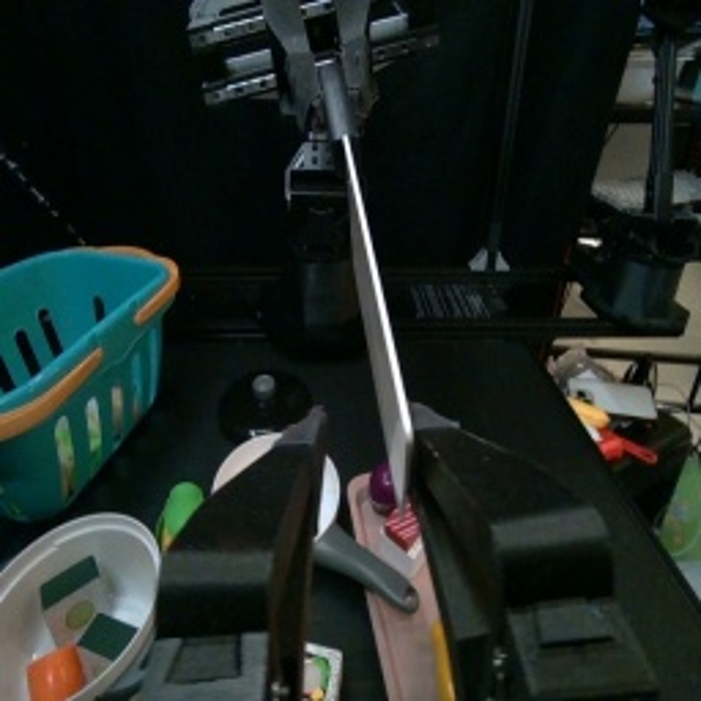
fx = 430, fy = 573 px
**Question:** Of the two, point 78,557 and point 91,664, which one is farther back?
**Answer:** Point 78,557

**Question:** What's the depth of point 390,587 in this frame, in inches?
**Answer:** 13.6in

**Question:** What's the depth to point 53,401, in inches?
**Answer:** 13.6in

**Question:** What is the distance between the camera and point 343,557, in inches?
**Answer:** 14.2in

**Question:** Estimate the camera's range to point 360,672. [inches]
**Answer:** 12.8in

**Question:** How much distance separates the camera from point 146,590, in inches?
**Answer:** 13.1in

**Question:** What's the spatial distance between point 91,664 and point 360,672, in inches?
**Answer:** 7.3in

